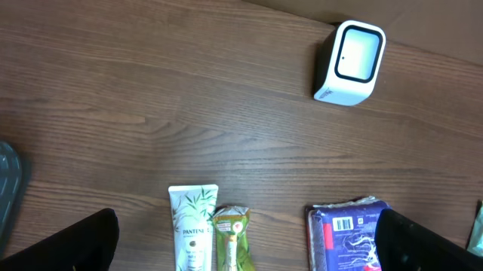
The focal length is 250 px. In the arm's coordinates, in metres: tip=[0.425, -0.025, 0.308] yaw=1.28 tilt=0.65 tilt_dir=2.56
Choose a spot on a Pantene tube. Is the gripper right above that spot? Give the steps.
Pantene tube: pixel (193, 198)
Spot straight below the gripper: (201, 187)
Gap right in the image ≈ -0.013 m
Gap up in the image ≈ -0.017 m
Image right, in the arm's axes = (cos(yaw), sin(yaw)) = (cos(1.28), sin(1.28)) = (0.287, 0.958)
Image up, in the arm's axes = (-sin(yaw), cos(yaw)) = (-0.958, 0.287)
Move = gap right × image right + gap up × image up = -0.013 × (0.287, 0.958) + (-0.017) × (-0.958, 0.287) = (0.013, -0.017) m
New position = tip + move = (0.425, -0.025) + (0.013, -0.017) = (0.438, -0.042) m
Distance to move = √(0.013² + (-0.017)²) = 0.021 m
Lined up (within 0.02 m)? 0.021 ≥ 0.02, so no
